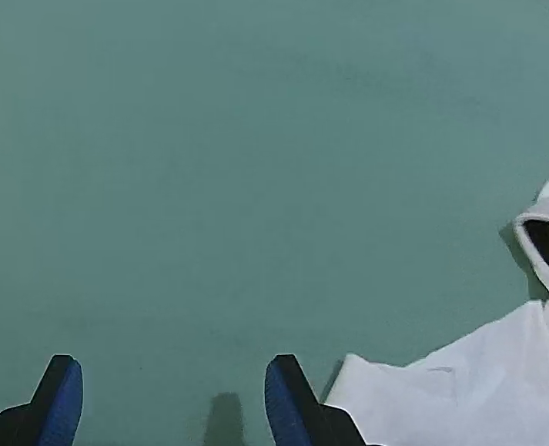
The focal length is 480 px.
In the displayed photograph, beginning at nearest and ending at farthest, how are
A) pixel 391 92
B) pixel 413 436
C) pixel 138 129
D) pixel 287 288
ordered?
pixel 413 436 → pixel 287 288 → pixel 138 129 → pixel 391 92

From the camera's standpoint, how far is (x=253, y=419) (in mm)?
144

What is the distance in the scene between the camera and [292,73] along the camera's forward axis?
0.256 metres

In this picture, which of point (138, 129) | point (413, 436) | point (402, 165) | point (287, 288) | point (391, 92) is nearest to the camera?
point (413, 436)

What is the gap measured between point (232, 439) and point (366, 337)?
64 mm

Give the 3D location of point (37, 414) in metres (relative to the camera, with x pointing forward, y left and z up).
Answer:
(0.080, 0.045, -0.038)

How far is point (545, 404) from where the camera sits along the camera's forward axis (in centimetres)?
16.9

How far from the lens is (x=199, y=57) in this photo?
24.2 centimetres

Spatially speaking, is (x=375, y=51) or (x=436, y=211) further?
(x=375, y=51)

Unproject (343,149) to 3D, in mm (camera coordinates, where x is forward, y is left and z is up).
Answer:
(229, -34, 35)

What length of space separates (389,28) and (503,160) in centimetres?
13.0

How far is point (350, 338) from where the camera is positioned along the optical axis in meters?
0.171

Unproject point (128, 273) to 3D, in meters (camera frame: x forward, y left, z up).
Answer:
(0.160, 0.051, -0.017)

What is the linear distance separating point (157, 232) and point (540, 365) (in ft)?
0.567

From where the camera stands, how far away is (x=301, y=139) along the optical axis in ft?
0.735

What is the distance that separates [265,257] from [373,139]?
0.325 ft

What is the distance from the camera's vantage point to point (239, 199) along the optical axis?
19.3cm

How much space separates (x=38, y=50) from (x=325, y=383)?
0.210 m

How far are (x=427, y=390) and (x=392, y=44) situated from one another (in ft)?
0.795

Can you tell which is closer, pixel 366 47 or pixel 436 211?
pixel 436 211

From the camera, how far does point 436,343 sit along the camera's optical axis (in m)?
0.181

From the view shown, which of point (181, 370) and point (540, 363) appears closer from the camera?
point (181, 370)

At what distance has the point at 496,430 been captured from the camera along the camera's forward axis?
0.156 metres
